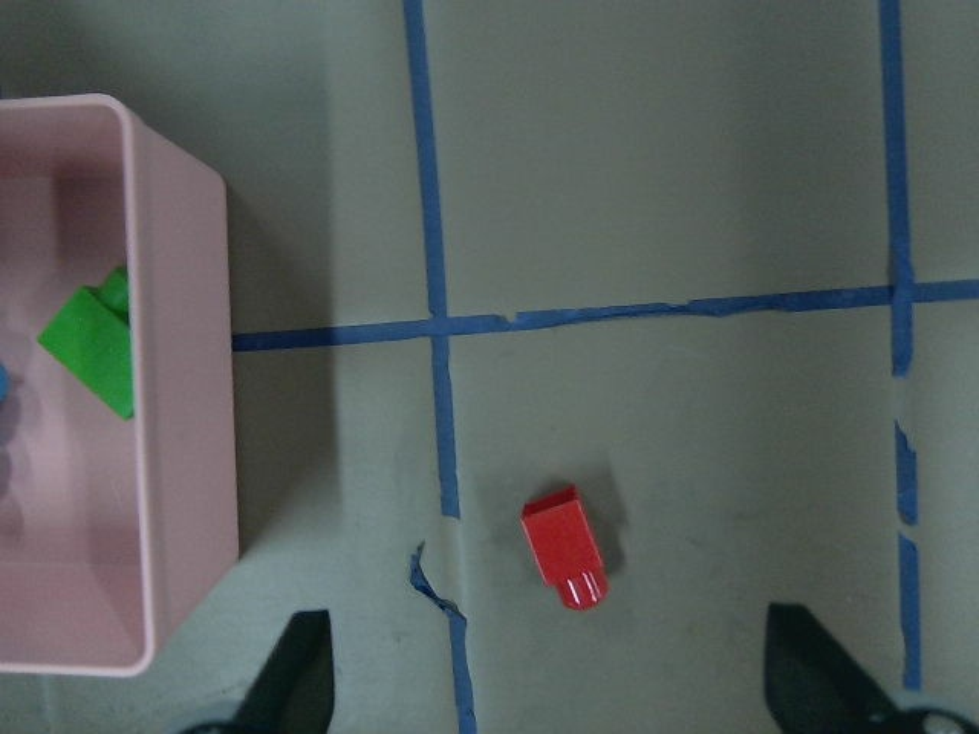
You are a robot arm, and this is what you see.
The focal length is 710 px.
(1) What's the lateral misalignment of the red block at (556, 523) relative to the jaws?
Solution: Right 2 cm.
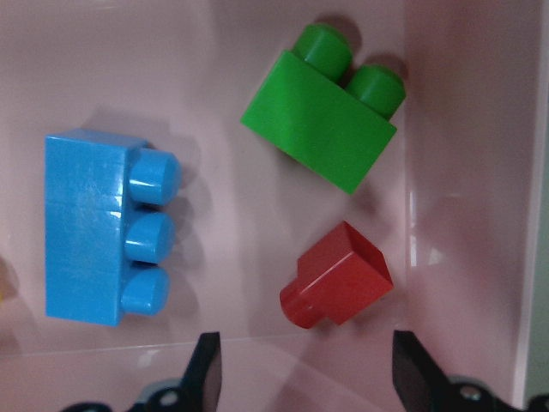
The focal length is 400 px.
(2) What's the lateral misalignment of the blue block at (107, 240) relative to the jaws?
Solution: Left 9 cm.
